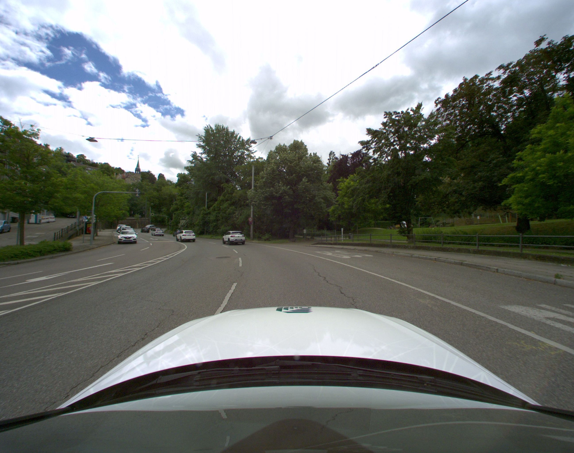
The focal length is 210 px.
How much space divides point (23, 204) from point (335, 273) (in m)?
21.1

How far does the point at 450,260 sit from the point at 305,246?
11864mm

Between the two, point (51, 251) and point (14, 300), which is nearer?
point (14, 300)

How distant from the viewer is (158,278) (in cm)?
727

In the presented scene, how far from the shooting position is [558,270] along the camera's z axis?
5.98 metres

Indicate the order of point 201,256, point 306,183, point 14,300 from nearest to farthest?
point 14,300 < point 201,256 < point 306,183

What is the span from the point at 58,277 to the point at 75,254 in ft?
39.7

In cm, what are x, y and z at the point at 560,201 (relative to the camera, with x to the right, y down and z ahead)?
(1438, -126, 1147)

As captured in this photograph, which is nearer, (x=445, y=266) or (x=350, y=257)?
(x=445, y=266)

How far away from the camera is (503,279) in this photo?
5741 mm

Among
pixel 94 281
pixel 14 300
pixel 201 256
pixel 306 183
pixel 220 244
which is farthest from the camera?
pixel 306 183

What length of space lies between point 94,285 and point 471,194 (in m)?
28.0

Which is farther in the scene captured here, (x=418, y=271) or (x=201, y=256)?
(x=201, y=256)

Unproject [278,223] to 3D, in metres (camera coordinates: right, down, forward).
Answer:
(-1.94, -0.29, 34.20)

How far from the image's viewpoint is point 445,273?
21.6 ft

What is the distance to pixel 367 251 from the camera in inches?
545

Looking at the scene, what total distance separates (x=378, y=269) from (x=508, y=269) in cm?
351

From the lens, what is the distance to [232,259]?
11.6 m

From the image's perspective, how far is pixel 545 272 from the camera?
575 centimetres

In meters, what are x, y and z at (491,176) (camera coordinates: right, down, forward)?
(15.65, -3.78, 16.79)

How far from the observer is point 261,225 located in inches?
1318

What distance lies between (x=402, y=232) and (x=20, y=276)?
68.4ft

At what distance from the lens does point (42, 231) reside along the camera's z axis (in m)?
30.0
